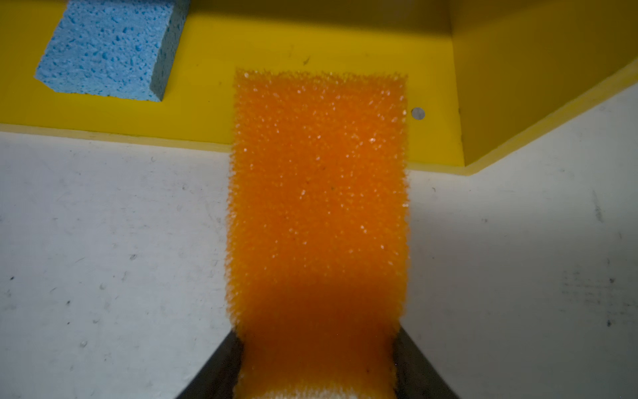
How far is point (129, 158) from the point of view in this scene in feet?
0.521

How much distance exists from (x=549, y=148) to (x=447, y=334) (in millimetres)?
152

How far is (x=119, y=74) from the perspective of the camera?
0.479 ft

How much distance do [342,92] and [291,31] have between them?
0.434 feet

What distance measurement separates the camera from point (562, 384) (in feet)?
0.424

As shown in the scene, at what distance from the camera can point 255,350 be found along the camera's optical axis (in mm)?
71

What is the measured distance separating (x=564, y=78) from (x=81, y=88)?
0.268 meters

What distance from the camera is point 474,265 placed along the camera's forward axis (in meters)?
0.146

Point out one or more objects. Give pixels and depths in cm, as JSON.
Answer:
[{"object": "light blue sponge", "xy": [103, 52], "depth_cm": 15.0}]

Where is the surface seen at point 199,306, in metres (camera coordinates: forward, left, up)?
(0.135, 0.072, -0.062)

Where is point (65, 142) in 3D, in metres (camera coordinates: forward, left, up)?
(0.161, 0.181, 0.036)

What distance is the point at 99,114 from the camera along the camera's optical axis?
15.4cm

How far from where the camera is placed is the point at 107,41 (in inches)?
5.98

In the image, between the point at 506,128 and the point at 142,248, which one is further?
the point at 142,248

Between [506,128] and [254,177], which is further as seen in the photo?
[506,128]

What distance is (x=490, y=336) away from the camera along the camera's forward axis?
0.135 meters

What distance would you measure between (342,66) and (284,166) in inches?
4.99

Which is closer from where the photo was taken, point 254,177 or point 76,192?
point 254,177
